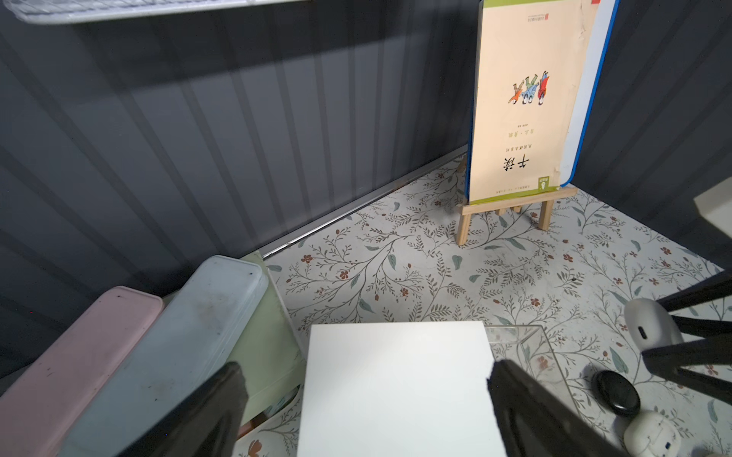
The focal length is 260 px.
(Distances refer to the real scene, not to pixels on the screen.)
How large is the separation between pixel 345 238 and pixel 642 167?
0.63 metres

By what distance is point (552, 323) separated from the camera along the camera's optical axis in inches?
15.56

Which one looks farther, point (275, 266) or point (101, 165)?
point (275, 266)

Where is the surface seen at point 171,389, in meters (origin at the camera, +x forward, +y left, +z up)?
(0.230, 0.175, -0.136)

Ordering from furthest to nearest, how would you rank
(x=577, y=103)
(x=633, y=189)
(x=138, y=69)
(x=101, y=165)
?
(x=633, y=189) → (x=577, y=103) → (x=101, y=165) → (x=138, y=69)

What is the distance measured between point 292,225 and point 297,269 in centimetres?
10.9

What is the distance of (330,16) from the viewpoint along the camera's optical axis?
1.108ft

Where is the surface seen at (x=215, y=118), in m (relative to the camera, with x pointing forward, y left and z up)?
(0.328, 0.192, 0.131)

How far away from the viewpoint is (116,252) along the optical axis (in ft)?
1.15

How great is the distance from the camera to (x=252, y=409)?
0.26 metres

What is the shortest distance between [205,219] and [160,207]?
2.39 inches

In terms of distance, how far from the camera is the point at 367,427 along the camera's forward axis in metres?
0.19

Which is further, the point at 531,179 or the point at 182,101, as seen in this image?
the point at 531,179

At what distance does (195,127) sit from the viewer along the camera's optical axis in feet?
1.05

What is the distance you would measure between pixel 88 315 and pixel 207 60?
0.30 metres

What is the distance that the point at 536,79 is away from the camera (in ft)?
1.20

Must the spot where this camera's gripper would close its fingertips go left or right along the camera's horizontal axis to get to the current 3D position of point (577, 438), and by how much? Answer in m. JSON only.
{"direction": "right", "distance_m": 0.050}

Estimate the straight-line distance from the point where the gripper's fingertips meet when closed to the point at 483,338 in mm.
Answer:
183

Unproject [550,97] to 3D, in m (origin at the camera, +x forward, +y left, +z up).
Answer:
(0.382, -0.275, 0.182)

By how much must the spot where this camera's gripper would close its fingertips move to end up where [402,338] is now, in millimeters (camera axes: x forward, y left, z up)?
(140, -34, -44)

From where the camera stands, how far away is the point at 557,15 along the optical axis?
0.34 meters

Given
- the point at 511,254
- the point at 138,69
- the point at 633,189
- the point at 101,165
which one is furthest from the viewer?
the point at 633,189

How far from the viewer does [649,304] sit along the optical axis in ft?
0.66

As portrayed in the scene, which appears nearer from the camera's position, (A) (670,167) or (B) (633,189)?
(A) (670,167)

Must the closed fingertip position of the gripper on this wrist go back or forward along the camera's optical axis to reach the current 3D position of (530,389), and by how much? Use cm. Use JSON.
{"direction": "back", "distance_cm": 1.9}

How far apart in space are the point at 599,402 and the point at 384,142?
1.654 feet

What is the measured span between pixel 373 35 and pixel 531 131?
278mm
